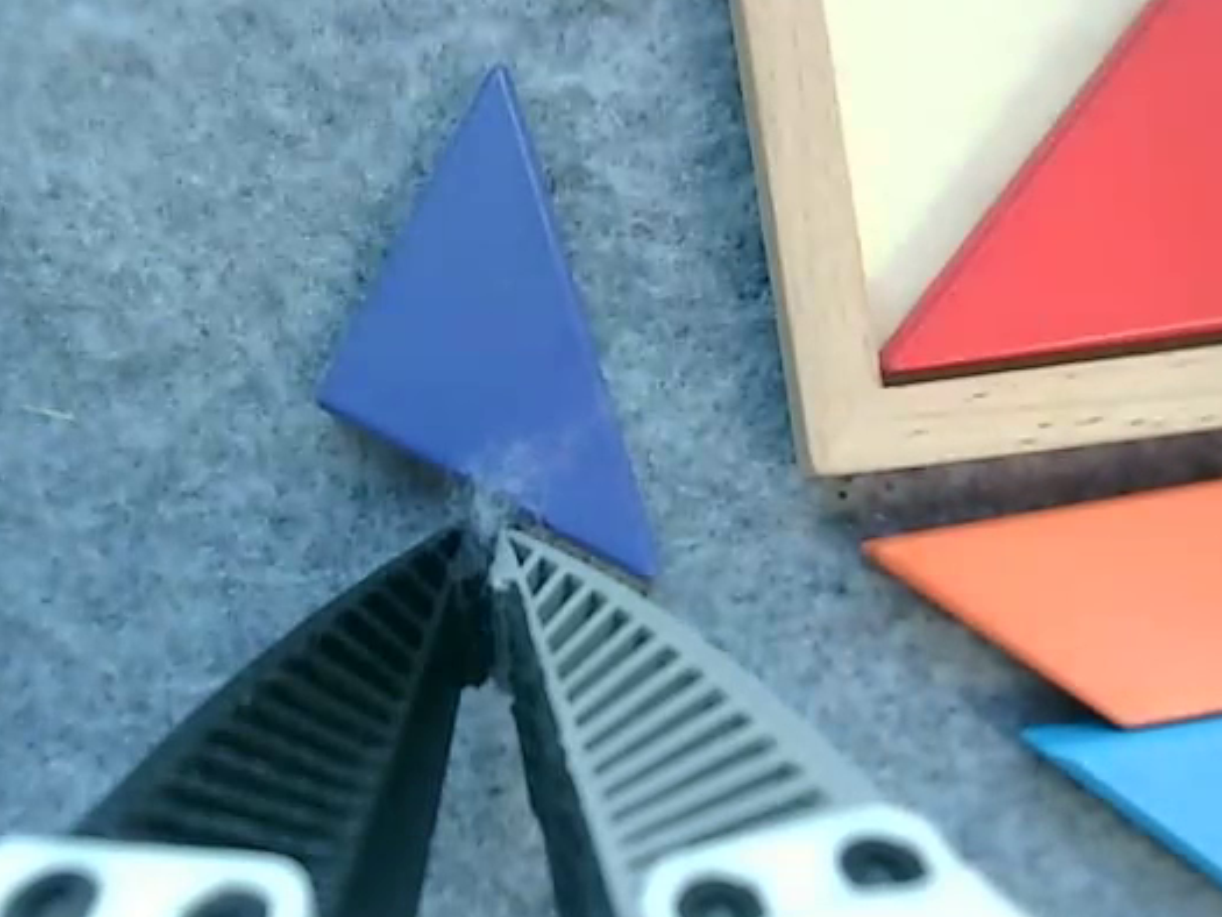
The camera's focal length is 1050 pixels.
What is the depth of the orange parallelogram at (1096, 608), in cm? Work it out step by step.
Physical size ≈ 2.3 cm
Edge pixels: (1079, 506), (1115, 721)
Size in the image = √((1115 − 1079)² + (721 − 506)²) = 218 px
Distance from the camera = focal length × physical size ÷ size in the image = 1050 × 2.3 ÷ 218 = 11.1 cm
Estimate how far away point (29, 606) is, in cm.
13.1
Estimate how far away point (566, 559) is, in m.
0.114
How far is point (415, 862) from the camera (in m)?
0.099
